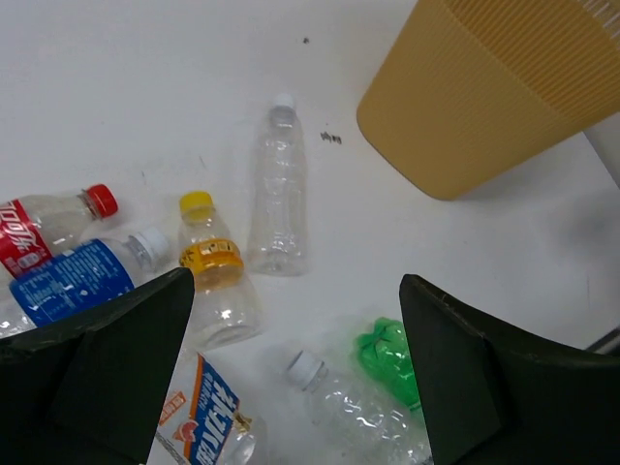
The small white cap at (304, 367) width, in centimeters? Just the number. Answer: 2.3
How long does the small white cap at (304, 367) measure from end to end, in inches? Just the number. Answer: 1.3
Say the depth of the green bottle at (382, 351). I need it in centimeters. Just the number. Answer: 35.9
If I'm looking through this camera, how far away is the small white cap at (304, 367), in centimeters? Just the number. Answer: 34.4
